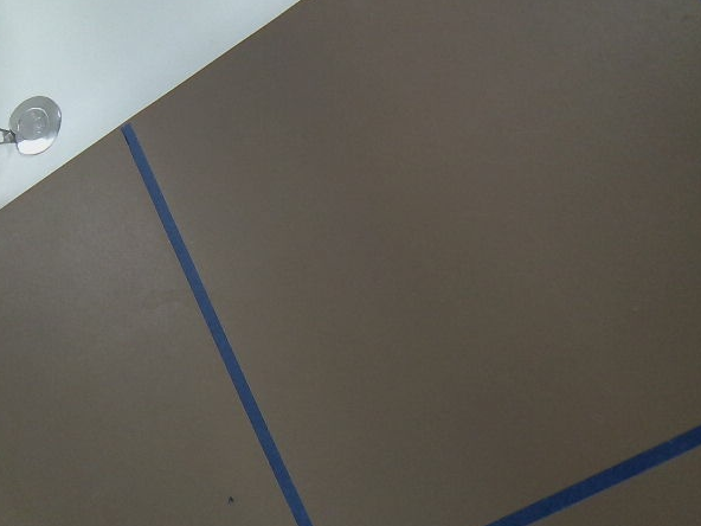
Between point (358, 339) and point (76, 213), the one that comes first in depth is point (358, 339).
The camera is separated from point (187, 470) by 406 millimetres.
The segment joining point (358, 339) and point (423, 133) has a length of 153 millimetres.
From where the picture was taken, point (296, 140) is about 417 millimetres away.
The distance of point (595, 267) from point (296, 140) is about 228 millimetres.
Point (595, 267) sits 352 millimetres from the camera.
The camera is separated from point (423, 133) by 392 millimetres.
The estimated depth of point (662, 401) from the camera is 332 millimetres.
